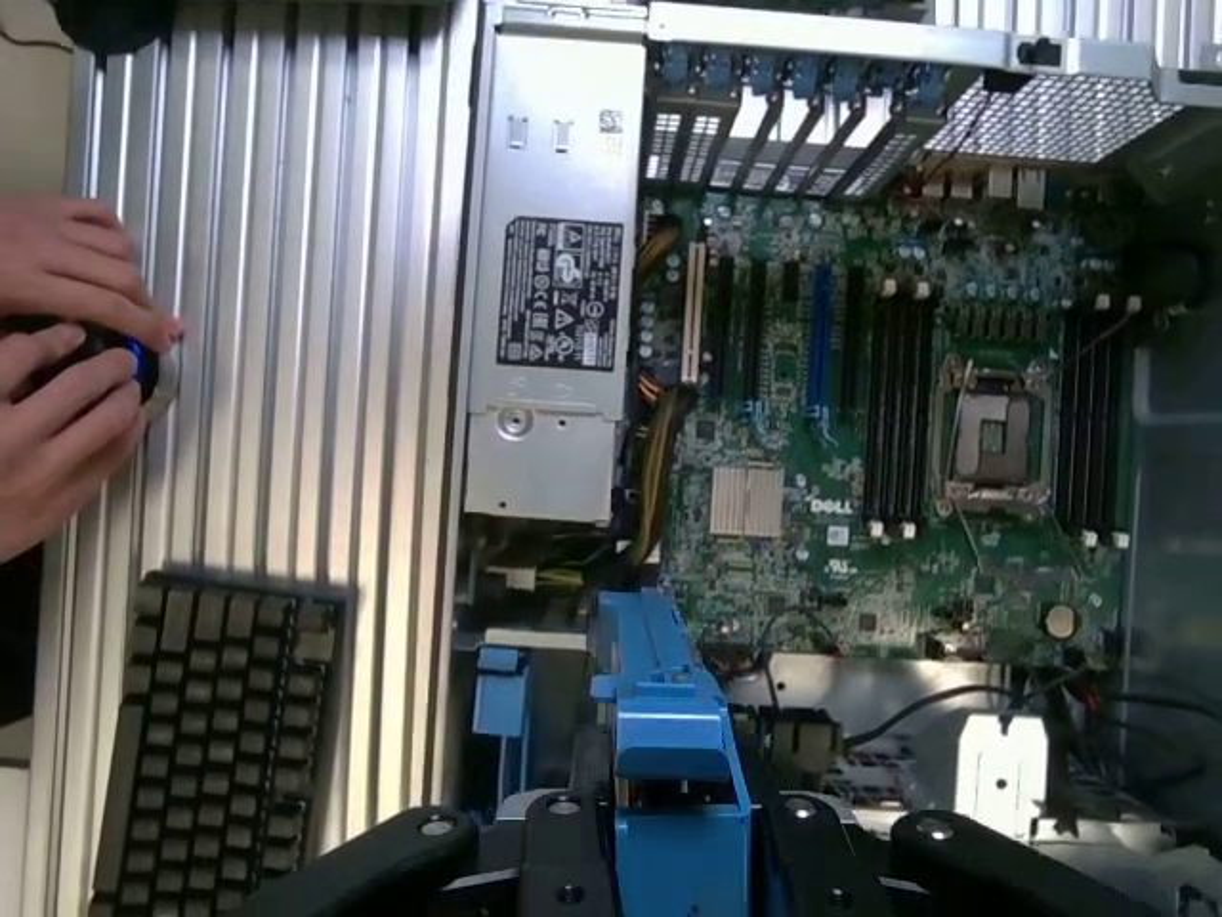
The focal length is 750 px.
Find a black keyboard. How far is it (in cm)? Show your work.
Location: (222, 736)
Edges: (116, 739), (320, 768)
Span in pixels = √((320 − 116)² + (768 − 739)²) = 206 px
Actual span ≈ 12.4 cm
Depth = focal length × actual span ÷ span in pixels = 750 × 12.4 ÷ 206 = 45.1 cm
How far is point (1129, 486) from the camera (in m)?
0.475
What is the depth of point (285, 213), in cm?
49.5
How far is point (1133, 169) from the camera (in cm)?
42.7
